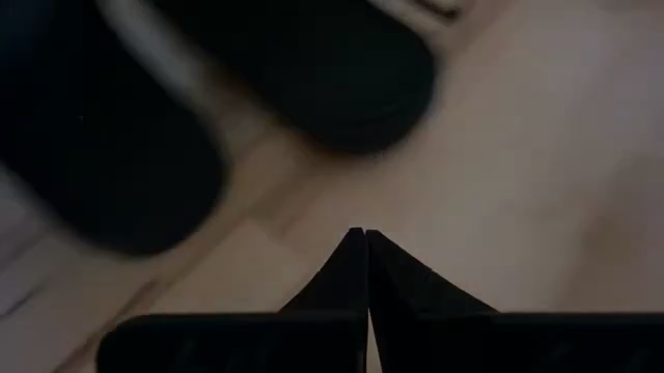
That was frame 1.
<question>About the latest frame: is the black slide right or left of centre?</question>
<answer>left</answer>
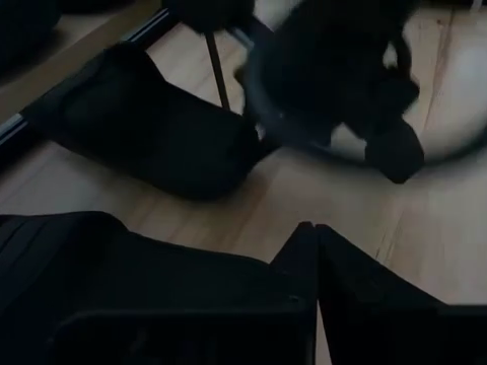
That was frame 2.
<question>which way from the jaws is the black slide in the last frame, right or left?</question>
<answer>left</answer>
